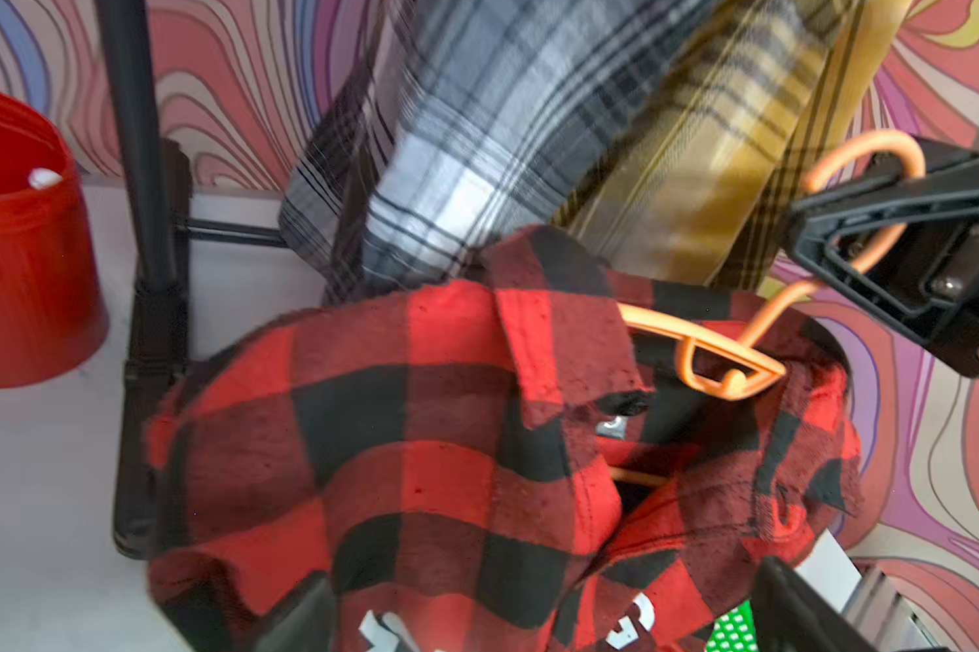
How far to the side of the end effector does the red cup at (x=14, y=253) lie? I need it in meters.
Roughly 0.292 meters to the left.
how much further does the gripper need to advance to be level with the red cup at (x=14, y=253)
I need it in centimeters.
Looks like 18.5 centimeters.
